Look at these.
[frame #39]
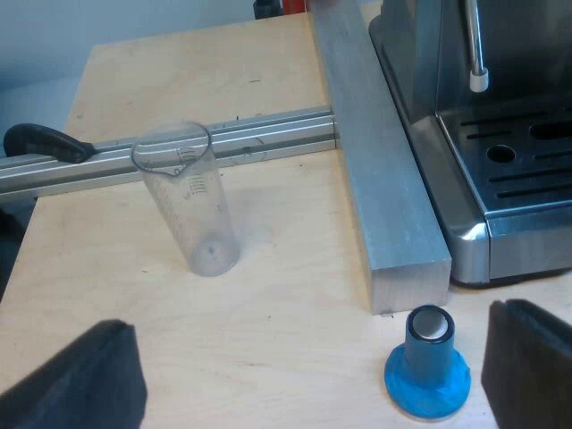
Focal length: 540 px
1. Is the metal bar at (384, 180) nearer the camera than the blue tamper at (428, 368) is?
No.
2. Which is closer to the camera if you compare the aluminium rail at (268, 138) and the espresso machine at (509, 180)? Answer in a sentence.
The espresso machine is closer to the camera.
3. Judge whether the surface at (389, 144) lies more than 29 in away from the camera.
No.
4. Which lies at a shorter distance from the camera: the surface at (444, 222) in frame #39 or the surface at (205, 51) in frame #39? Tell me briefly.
the surface at (444, 222) in frame #39
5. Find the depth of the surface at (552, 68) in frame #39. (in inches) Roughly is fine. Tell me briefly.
Roughly 17 in from the viewpoint.
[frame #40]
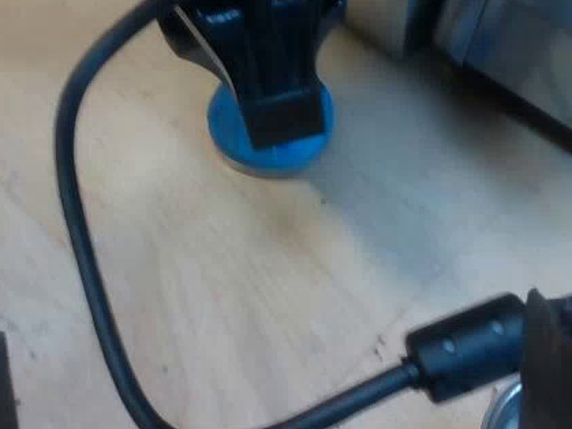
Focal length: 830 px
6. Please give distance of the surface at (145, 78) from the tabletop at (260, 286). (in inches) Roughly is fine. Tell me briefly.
Best guess: 5 in.
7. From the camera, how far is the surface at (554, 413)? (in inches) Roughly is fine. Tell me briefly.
About 4 in.
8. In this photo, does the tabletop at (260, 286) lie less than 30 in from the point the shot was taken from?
Yes.
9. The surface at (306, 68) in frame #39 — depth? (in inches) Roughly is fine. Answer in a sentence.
The surface at (306, 68) in frame #39 sits about 24 in away.
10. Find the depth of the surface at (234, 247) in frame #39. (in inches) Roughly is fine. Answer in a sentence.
That's 16 in.
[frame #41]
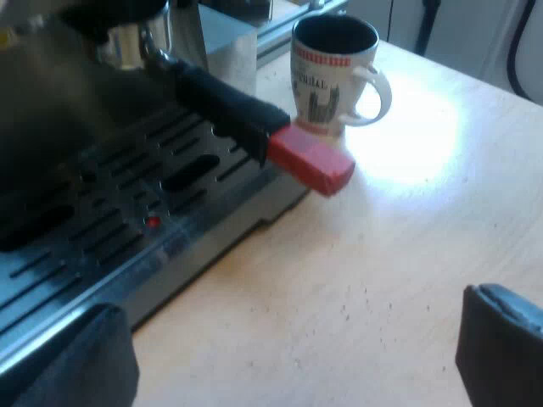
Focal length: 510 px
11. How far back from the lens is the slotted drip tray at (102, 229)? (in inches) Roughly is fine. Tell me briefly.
About 14 in.
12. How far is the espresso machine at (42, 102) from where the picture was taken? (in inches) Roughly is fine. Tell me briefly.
Looks like 15 in.
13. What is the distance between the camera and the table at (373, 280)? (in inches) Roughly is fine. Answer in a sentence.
It's about 16 in away.
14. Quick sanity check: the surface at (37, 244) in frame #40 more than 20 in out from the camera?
No.
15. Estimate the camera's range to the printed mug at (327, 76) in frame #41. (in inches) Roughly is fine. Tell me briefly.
About 18 in.
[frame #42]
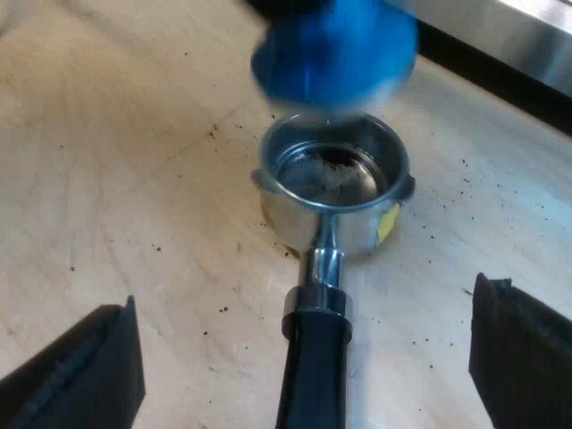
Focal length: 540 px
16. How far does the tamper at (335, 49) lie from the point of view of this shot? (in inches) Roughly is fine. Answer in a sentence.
The depth is 6 in.
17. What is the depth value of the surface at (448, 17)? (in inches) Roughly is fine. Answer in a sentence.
I'd say 11 in.
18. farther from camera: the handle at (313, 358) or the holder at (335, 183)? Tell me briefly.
Farther: the holder
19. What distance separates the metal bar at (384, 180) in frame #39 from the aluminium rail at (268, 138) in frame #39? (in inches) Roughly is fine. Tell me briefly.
Approximately 6 in.
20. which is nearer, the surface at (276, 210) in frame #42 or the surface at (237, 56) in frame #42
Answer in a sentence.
The closer one is the surface at (276, 210) in frame #42.
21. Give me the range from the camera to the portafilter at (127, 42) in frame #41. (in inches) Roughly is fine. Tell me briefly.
12 in from the camera.
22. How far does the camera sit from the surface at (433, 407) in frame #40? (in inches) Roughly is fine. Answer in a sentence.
The surface at (433, 407) in frame #40 sits about 11 in away.
